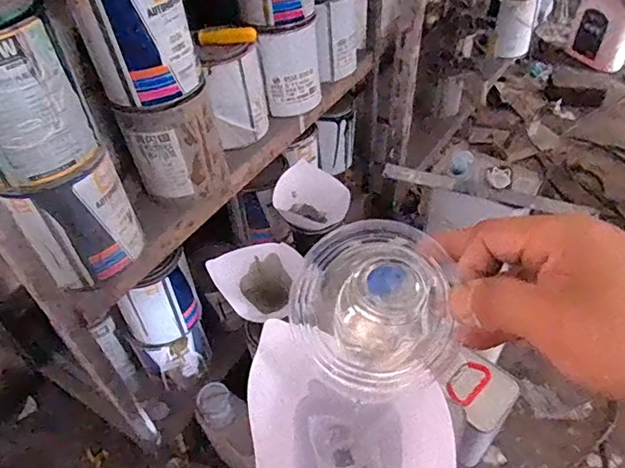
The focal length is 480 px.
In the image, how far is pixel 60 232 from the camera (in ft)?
1.497

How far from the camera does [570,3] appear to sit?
83.49 inches

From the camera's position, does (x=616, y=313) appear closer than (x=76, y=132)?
Yes

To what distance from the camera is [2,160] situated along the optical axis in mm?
399

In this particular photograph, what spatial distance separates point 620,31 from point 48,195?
6.372 ft

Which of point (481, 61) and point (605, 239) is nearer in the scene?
point (605, 239)

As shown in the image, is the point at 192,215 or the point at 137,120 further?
the point at 192,215

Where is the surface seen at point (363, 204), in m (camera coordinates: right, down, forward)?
(0.120, -0.070, 1.130)

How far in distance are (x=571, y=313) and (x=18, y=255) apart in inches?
16.74

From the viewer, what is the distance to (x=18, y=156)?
394 millimetres

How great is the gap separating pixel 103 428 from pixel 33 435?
140 mm

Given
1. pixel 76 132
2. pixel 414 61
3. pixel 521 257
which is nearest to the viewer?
pixel 521 257

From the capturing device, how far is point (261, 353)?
29.6 cm

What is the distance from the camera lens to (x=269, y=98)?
2.295 ft

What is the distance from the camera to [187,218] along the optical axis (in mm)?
587

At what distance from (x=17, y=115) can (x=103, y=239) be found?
0.144 m

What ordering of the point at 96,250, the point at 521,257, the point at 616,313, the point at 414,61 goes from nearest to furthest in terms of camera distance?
the point at 616,313
the point at 521,257
the point at 96,250
the point at 414,61

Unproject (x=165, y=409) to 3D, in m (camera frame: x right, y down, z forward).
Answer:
(-0.235, 0.282, 0.776)

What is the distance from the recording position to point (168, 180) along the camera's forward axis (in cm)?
57.2

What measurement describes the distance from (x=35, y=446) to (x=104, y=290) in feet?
1.827

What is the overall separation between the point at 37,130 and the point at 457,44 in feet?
4.060

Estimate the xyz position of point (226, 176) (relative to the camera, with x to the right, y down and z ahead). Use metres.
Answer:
(-0.111, -0.075, 0.626)

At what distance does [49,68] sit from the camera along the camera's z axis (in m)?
0.380
